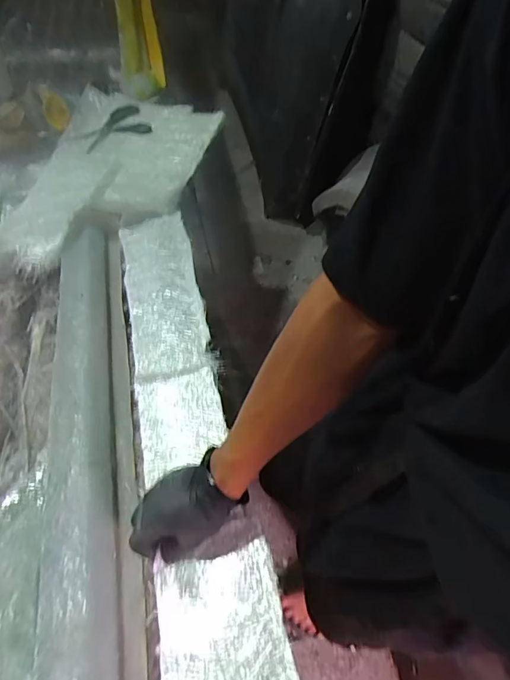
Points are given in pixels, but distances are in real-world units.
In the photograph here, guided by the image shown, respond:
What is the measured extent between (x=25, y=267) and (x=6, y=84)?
76.3cm

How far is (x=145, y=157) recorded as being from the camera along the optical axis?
0.969m

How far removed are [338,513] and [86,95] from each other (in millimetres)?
1171

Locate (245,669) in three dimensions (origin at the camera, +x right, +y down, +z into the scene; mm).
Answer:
(-10, 331, 439)

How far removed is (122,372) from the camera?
2.346ft

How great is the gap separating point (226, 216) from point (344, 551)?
1603 millimetres

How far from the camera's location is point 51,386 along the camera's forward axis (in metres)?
0.630

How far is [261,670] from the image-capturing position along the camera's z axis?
17.15 inches

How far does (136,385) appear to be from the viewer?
638mm

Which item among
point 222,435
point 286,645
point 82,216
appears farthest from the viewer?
point 82,216

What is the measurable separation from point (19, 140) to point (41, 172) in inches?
8.88

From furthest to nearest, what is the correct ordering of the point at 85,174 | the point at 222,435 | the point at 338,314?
the point at 85,174, the point at 222,435, the point at 338,314

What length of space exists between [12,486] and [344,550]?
0.429 m

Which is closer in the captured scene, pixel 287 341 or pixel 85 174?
pixel 287 341

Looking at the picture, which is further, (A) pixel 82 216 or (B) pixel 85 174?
(B) pixel 85 174

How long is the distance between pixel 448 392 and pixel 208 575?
0.351m

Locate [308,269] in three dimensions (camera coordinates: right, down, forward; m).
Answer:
(0.219, -0.290, 1.799)

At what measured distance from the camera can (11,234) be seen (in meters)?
0.798

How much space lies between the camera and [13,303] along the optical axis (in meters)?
0.770

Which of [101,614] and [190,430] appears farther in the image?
[190,430]

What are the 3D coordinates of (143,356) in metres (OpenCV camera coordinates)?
(-0.172, 0.026, 0.671)

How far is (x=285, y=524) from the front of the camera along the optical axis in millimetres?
1266

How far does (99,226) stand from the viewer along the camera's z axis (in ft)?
2.824
